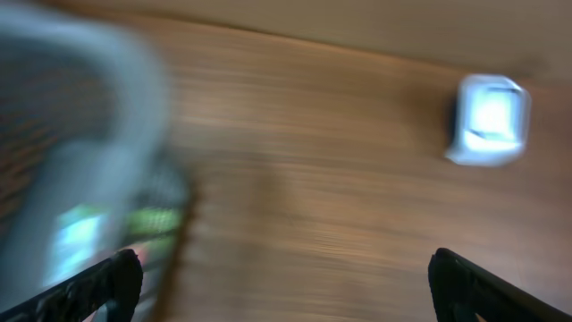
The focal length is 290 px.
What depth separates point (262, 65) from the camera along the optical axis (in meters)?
0.54

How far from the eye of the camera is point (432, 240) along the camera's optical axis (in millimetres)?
466

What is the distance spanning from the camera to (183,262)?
445 millimetres

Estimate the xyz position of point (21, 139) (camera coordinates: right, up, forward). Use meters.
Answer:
(-0.447, 0.039, 0.484)

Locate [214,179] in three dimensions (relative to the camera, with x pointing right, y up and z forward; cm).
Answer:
(-12.0, -2.9, 48.1)

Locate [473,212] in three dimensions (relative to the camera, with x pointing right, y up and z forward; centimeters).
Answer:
(31.0, -8.4, 48.0)

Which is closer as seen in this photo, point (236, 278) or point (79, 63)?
point (236, 278)

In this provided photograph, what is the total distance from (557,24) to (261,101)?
1.524 ft

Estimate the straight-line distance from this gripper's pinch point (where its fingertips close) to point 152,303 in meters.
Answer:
0.38

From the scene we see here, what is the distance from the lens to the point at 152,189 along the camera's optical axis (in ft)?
1.34

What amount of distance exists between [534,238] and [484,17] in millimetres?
362

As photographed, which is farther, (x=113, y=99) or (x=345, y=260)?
(x=113, y=99)

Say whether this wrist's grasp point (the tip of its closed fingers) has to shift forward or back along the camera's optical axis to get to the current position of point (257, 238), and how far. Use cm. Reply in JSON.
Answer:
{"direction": "forward", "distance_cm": 36.3}

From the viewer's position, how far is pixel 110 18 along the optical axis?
0.56 m

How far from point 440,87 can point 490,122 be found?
12.6cm

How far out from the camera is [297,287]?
1.447 ft

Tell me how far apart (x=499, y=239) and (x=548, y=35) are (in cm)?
32.8

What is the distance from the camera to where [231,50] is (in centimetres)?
54.7

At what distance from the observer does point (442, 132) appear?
516 millimetres

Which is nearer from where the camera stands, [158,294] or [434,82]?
[158,294]

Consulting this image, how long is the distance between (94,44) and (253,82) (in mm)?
311

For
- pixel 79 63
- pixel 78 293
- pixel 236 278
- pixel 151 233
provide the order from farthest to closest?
pixel 79 63, pixel 236 278, pixel 151 233, pixel 78 293

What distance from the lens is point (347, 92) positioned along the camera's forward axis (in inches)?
20.90

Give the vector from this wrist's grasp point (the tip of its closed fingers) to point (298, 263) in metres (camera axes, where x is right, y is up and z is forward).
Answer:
(0.018, -0.124, 0.355)

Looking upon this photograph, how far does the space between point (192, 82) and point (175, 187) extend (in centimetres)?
21.3

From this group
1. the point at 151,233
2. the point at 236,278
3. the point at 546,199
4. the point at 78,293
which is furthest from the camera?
the point at 546,199

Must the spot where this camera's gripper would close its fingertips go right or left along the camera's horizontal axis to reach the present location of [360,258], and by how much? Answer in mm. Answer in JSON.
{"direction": "right", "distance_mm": 116}
